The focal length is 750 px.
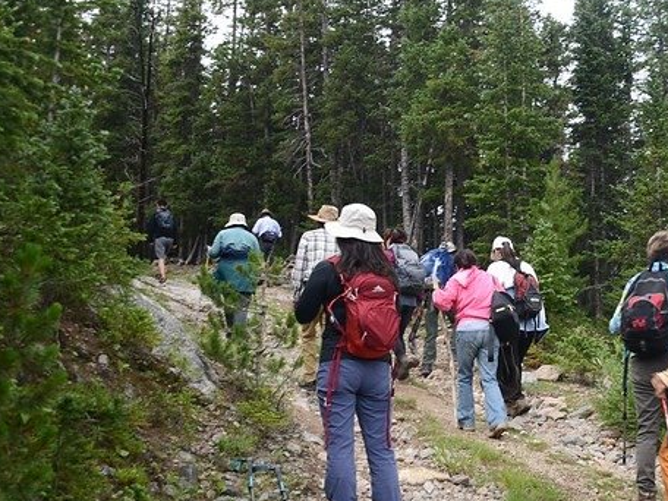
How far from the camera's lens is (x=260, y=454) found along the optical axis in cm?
693

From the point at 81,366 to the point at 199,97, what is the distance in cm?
3152

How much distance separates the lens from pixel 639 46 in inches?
1441

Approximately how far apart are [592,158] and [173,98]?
19694mm

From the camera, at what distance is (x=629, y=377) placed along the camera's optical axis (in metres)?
8.84

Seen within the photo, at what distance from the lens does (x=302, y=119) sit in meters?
33.8

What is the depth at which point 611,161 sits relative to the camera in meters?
32.1

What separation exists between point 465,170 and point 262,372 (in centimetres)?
2038

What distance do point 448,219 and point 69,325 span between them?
19915 millimetres

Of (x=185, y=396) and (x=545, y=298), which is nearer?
(x=185, y=396)

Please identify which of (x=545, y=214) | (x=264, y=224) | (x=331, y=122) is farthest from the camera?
(x=331, y=122)

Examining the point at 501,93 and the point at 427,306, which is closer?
the point at 427,306

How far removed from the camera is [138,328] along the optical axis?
23.7 ft

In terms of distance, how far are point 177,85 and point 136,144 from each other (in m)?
3.60

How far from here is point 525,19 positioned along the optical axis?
2474cm

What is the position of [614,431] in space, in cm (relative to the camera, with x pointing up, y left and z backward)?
(-233, -361, -924)

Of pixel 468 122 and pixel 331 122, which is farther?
pixel 331 122

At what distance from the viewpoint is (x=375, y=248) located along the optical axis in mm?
5575

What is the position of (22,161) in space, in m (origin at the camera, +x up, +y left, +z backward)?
(0.52, 1.81, -4.62)

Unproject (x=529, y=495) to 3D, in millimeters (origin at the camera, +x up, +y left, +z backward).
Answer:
(-2164, -1723, -6399)

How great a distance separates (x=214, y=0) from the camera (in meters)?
41.4

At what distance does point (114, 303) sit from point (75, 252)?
4.49 ft

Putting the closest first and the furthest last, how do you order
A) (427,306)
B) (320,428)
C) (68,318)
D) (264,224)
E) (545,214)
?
1. (68,318)
2. (320,428)
3. (427,306)
4. (264,224)
5. (545,214)
